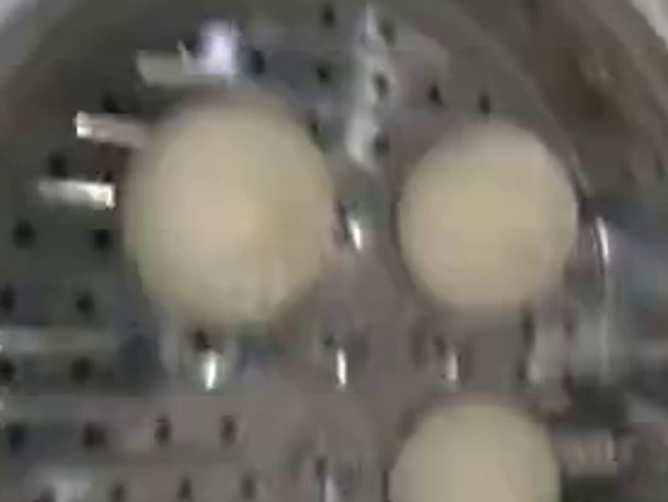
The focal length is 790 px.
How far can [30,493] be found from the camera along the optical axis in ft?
0.88

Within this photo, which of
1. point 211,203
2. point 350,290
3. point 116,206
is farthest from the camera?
point 350,290

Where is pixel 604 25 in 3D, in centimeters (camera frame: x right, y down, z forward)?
(9.5, -7.9, 27.9)

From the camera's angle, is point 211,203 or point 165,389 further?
point 165,389

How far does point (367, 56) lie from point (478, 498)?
6.95 inches

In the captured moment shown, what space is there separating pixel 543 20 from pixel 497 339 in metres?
0.13

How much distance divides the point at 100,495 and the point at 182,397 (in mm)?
45

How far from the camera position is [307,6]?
30.7 cm

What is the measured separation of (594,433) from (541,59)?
0.530 ft

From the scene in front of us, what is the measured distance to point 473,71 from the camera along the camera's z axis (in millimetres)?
335

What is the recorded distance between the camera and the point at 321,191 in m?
0.27

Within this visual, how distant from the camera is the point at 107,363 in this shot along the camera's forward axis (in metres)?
0.28

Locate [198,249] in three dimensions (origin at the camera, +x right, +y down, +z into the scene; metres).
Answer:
(-0.041, 0.000, 0.247)

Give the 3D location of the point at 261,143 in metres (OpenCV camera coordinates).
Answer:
(-0.022, -0.033, 0.257)

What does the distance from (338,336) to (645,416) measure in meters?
0.14

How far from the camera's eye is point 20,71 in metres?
0.21

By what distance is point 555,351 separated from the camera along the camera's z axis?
35.3cm

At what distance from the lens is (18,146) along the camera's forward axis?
26.7 centimetres

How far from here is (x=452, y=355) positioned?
13.04 inches

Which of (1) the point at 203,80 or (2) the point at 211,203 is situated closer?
(2) the point at 211,203

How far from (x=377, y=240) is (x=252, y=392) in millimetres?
78

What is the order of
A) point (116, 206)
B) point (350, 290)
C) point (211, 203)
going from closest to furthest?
point (211, 203) → point (116, 206) → point (350, 290)

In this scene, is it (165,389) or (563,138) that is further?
(563,138)
